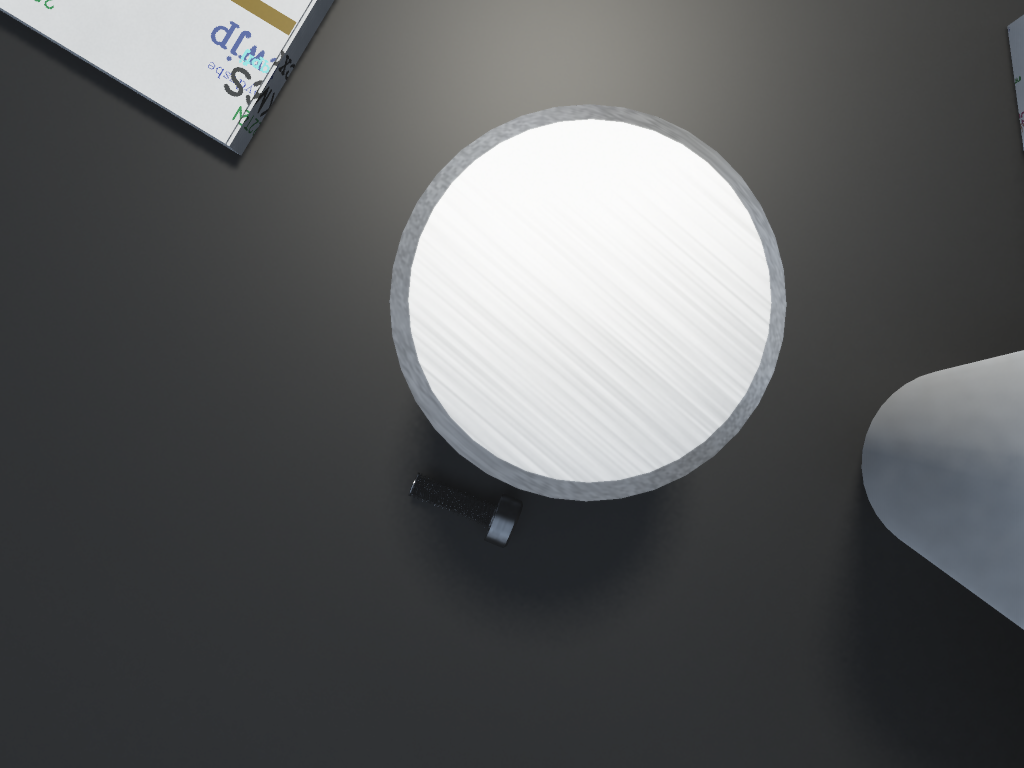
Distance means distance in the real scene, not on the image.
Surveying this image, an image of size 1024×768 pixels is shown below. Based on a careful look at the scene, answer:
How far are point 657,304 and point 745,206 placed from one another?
2.4cm

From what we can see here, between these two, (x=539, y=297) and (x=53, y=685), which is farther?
(x=53, y=685)

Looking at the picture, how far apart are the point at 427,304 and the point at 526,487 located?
38mm

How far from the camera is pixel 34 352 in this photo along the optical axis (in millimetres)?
268

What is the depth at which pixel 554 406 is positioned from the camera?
158 millimetres

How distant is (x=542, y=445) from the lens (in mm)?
158

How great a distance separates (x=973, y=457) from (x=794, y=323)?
0.087 meters

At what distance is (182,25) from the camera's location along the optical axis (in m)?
0.255

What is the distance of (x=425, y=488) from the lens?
258mm

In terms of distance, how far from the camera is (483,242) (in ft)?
0.516

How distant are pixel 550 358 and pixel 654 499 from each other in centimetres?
12.3

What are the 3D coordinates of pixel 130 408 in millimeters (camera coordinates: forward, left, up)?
(268, 118, -8)

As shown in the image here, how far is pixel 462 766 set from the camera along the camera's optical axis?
269 millimetres

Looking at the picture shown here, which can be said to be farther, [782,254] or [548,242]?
[782,254]

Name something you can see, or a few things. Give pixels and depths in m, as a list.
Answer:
- can (588, 302): 0.157 m

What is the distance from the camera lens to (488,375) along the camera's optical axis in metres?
0.158

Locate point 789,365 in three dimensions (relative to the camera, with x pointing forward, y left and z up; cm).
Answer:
(26.8, -8.6, 0.6)
